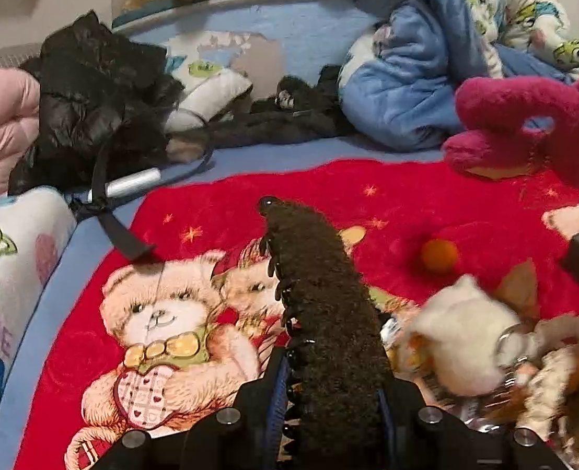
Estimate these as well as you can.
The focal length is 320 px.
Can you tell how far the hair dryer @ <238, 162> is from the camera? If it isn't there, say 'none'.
none

Does the surface at <73, 361> appear deeper in the image than the surface at <221, 263>?
no

Next: the red blanket @ <221, 195> or the surface at <228, 16>, which is closer to the camera? If it isn't there, say 'none'.
the red blanket @ <221, 195>

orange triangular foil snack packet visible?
no

Given the surface at <459, 376> and the surface at <355, 464>, return the one closer to the camera.
the surface at <355, 464>

